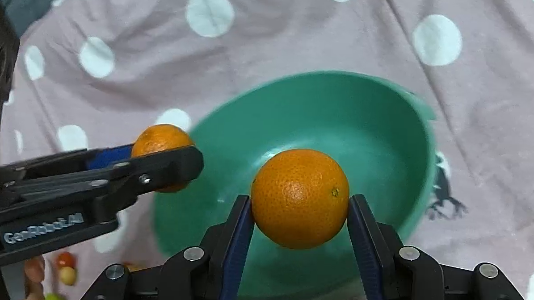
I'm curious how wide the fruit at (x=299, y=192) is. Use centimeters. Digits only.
4.0
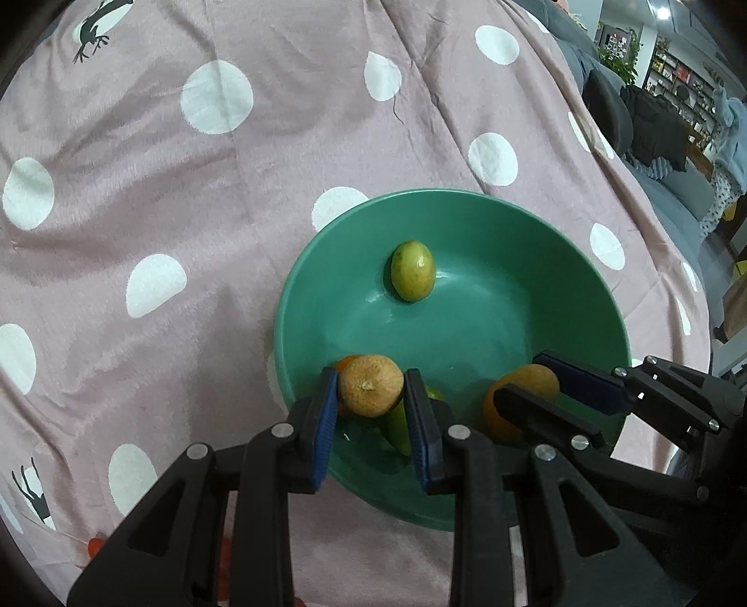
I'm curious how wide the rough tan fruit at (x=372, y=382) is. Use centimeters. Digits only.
2.4
